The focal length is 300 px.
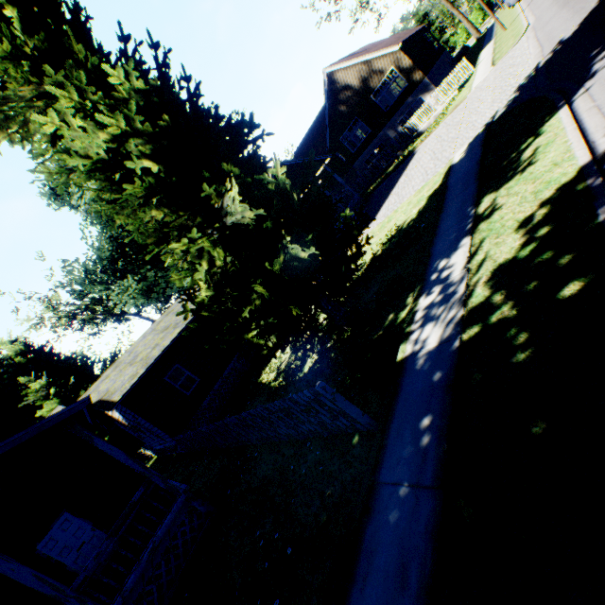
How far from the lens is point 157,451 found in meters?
23.7

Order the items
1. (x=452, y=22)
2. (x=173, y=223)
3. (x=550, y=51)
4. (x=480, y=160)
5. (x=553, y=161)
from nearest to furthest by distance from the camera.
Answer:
(x=553, y=161) → (x=173, y=223) → (x=480, y=160) → (x=550, y=51) → (x=452, y=22)

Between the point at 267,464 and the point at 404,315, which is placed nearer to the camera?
the point at 404,315

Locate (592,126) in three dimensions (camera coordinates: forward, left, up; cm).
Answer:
(575, -551, 335)

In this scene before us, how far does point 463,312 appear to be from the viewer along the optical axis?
199 inches

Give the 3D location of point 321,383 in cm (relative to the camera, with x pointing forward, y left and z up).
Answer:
(482, -31, -129)

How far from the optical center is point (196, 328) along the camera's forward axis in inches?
316

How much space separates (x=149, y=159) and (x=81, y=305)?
1917 inches

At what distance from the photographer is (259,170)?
25.8ft

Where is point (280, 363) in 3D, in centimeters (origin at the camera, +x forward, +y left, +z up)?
(1319, 97, -266)

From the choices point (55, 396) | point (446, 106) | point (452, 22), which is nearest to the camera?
point (446, 106)

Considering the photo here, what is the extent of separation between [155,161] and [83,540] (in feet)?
40.8

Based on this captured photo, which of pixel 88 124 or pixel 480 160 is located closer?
pixel 88 124

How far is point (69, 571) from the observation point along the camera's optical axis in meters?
9.80

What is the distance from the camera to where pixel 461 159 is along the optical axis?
1071 centimetres

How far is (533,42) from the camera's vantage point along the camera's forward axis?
1371 centimetres

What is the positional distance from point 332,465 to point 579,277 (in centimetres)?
464

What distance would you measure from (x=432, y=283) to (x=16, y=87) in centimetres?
990

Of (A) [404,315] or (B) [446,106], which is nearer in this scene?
(A) [404,315]

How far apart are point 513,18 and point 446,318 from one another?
32.4 metres

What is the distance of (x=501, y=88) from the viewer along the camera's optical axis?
12.8 m

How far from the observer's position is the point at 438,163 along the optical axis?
13578 millimetres

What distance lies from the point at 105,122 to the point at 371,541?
814cm
